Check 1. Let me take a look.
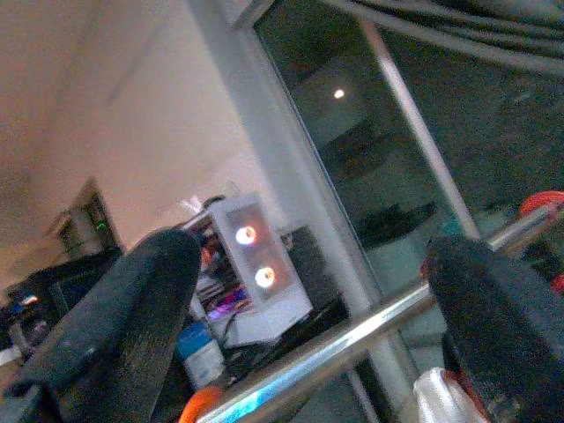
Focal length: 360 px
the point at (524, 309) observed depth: 6.7 cm
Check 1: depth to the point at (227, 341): 107.6 cm
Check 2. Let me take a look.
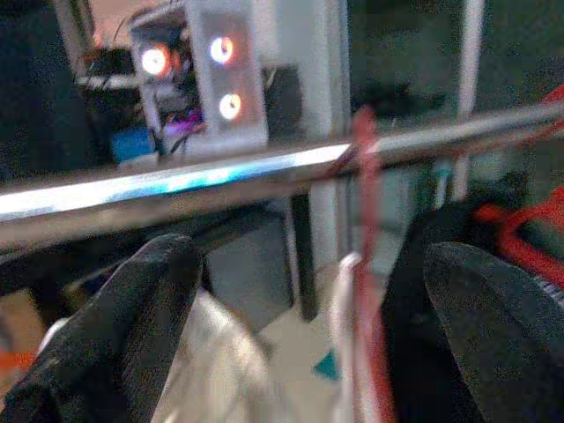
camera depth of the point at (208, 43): 88.8 cm
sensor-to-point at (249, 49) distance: 96.6 cm
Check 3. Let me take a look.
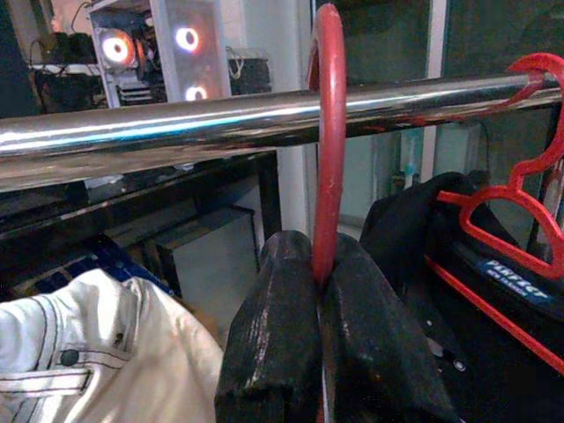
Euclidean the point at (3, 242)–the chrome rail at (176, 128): 68.6 cm
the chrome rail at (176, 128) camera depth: 11.9 cm
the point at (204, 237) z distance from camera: 112.9 cm
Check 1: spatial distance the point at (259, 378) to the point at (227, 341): 95.2 cm
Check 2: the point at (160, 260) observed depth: 8.0 cm
